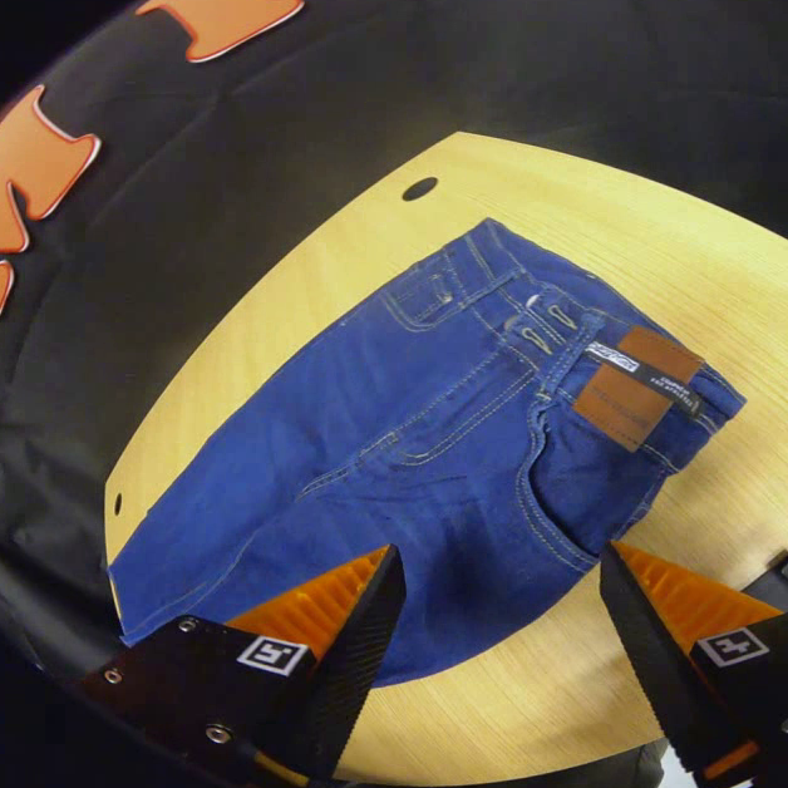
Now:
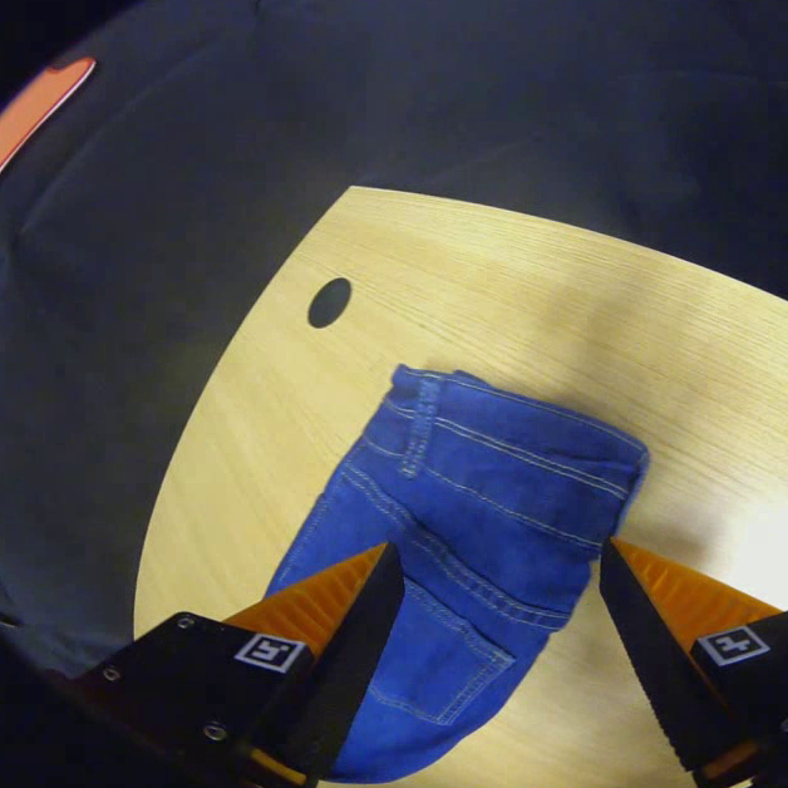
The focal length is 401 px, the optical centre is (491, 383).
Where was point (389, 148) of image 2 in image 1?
[496, 109]
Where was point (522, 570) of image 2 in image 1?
[483, 308]
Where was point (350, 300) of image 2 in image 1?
[437, 188]
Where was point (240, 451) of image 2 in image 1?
[318, 275]
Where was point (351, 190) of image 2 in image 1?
[458, 133]
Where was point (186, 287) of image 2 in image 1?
[321, 165]
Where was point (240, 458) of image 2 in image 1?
[315, 280]
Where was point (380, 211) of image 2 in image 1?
[482, 147]
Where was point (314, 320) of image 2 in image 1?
[406, 197]
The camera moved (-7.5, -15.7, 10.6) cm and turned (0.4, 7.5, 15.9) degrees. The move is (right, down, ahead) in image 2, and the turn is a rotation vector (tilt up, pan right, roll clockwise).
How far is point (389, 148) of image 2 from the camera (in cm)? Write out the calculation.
Same point in image 1: (496, 109)
Lens distortion: too large to triangulate
Estimated depth ≈ 41.3 cm
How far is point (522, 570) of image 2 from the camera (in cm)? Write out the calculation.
Same point in image 1: (483, 308)
Lens distortion: too large to triangulate
Estimated depth ≈ 17.9 cm
